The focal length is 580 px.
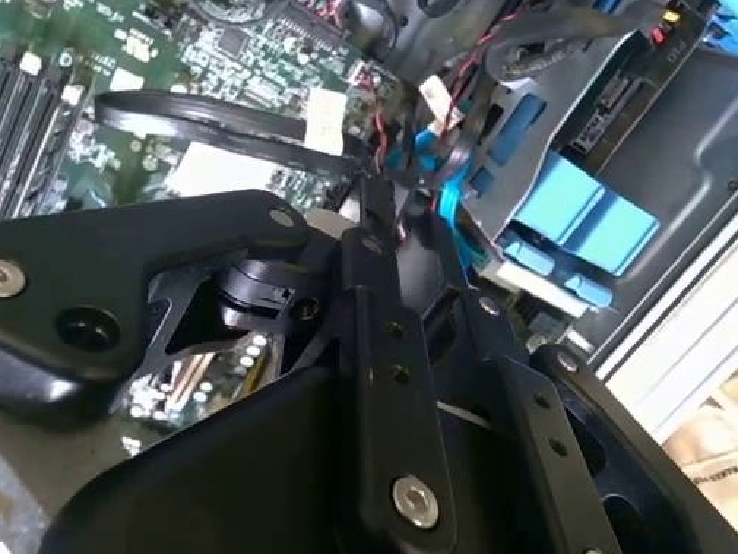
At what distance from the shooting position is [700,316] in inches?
17.70

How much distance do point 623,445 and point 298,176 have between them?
0.831 ft

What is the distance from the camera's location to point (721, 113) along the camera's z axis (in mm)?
228

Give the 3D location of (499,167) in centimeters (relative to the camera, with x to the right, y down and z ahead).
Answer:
(5.1, -4.3, 22.4)

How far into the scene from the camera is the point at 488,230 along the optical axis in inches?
8.27

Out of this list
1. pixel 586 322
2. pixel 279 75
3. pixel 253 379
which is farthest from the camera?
pixel 253 379

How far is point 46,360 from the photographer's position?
0.206ft

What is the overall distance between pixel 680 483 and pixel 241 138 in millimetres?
141

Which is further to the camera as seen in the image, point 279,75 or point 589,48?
point 279,75

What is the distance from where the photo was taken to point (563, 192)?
20.0cm

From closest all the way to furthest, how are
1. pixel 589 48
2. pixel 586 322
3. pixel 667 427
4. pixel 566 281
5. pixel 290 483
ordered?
pixel 290 483
pixel 589 48
pixel 566 281
pixel 586 322
pixel 667 427

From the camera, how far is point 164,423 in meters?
0.39

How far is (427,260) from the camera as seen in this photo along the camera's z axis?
0.14 m

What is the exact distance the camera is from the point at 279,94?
0.30 m

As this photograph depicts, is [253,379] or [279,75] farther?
[253,379]

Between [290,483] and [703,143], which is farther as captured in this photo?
[703,143]

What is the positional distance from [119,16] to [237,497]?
274mm

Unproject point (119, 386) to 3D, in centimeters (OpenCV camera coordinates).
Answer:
(-2.9, 1.2, 6.7)

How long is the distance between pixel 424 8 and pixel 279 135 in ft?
0.35

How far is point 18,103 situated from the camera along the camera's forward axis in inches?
10.79

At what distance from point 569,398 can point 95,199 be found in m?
0.28

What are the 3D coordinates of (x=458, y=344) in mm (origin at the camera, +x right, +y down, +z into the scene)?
(17, 13, 112)

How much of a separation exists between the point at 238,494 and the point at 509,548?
34 mm
